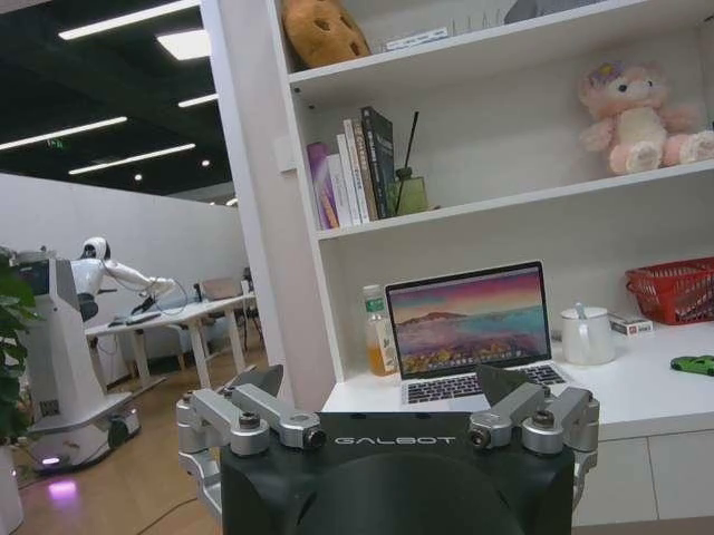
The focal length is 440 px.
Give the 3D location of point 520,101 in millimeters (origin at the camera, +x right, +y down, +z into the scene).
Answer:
(415, -439, 1114)

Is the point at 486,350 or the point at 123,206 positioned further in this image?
the point at 123,206

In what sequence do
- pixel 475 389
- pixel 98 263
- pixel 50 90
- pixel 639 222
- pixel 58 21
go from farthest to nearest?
pixel 50 90, pixel 58 21, pixel 98 263, pixel 639 222, pixel 475 389

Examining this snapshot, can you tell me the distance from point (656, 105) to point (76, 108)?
688.1 centimetres

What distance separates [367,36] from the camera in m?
1.139

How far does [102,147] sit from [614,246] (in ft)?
21.465

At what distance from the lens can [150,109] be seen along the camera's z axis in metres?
6.323

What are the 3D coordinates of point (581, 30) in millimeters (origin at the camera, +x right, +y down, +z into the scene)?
(479, -521, 931)

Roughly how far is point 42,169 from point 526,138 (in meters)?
7.008

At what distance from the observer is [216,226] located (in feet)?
21.873

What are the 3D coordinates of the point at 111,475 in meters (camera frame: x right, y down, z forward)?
(-1.419, 1.161, 2.507)

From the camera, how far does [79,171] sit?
584.8 centimetres

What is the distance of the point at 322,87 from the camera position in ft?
3.298

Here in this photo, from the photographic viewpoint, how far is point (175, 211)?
606.7 cm

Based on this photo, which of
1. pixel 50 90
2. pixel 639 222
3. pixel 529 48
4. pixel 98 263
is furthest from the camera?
pixel 50 90

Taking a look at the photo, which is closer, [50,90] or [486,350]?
[486,350]

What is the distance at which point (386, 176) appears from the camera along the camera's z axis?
1.048 metres

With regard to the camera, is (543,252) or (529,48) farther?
(543,252)

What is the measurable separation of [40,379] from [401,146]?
270.7cm

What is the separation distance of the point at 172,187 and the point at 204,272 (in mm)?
1361

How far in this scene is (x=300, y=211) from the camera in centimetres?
122.5

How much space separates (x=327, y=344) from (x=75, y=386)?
2.203 metres

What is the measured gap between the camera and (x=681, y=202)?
3.573ft
